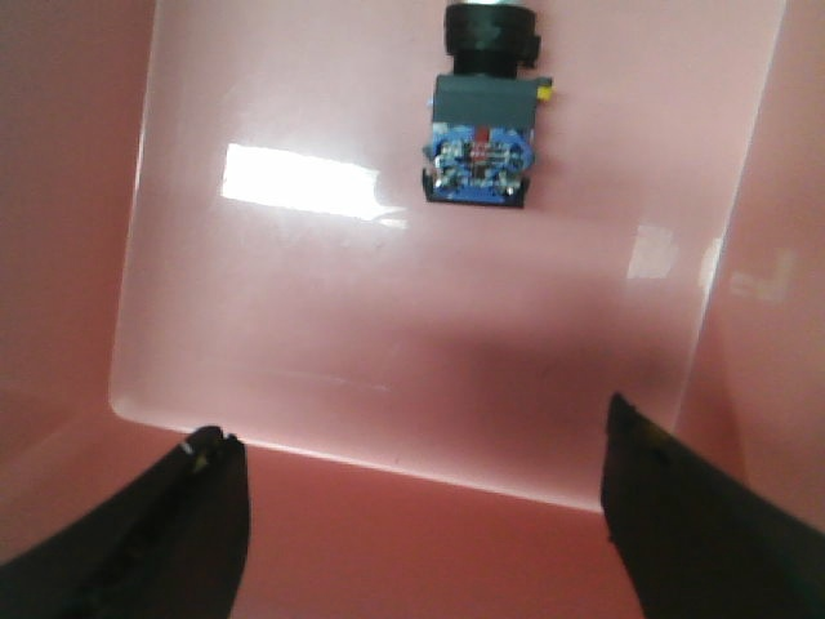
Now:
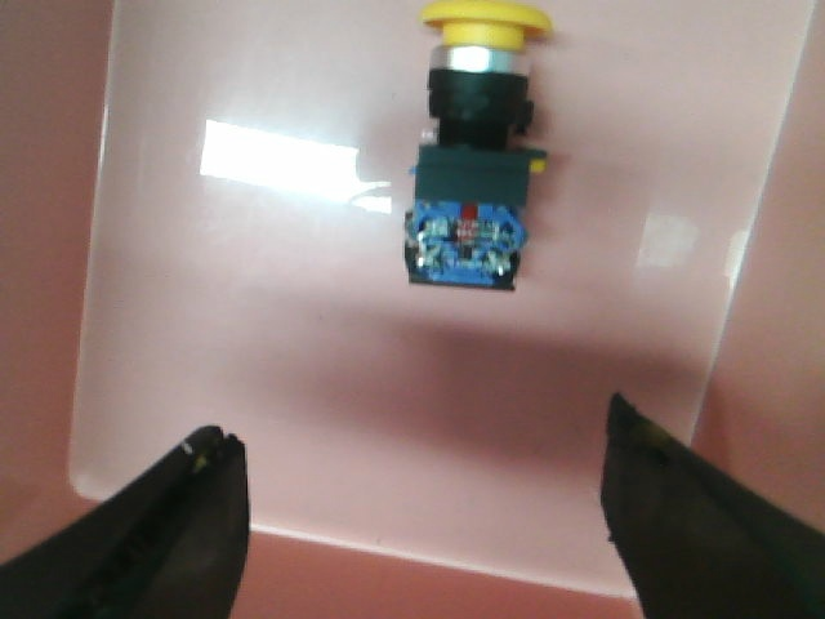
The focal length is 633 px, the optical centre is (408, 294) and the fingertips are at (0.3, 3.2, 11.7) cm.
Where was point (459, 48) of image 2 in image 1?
out of view
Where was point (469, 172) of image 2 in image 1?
[481, 97]
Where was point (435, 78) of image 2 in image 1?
[451, 13]
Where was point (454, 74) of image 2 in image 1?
[468, 6]
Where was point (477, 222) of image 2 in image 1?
[489, 144]
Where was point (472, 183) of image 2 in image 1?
[484, 108]
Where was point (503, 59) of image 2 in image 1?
out of view
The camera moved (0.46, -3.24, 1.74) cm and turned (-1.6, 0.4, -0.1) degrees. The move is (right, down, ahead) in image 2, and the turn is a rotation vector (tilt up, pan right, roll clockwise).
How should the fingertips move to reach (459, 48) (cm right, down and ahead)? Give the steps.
Same point in image 1: out of view, so can't triangulate
Depth ≈ 17.4 cm
Right of the camera = (x − centre x) × depth / focal length = (459 − 408) × 17.4 / 633 = 1.4 cm
Down from the camera = (y − centre y) × depth / focal length = (48 − 294) × 17.4 / 633 = -6.8 cm
Offset = (right, down, depth) − fingertips = (1.4, -6.8, 17.4) − (0.3, 3.2, 11.7) = (1.1, -10.0, 5.7) cm
Between the fingers? no
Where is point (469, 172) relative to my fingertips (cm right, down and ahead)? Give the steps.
Same point in image 1: (481, 97)
Lens distortion: small
Without the rotation = (481, 97) rotated by (1.6, -0.4, 0.1) degrees = (478, 78)
Parallax in y = 78 − 172 = -94 px
Pixels from centre = 78 − 294 = -216 px
Depth = (focal length × move down − pixels from centre × move ahead) / parallax = (633 × (-3.24) − (-216) × 1.74) / (-94) = (-2050.92 − (-375.84)) / (-94) = -1675.08 / (-94) = 17.8 cm
Right of the camera = (x − centre x) × depth / focal length = (469 − 408) × 17.8 / 633 = 1.7 cm
Down from the camera = (y − centre y) × depth / focal length = (172 − 294) × 17.8 / 633 = -3.4 cm
Offset = (right, down, depth) − fingertips = (1.7, -3.4, 17.8) − (0.3, 3.2, 11.7) = (1.4, -6.6, 6.1) cm
Between the fingers? no
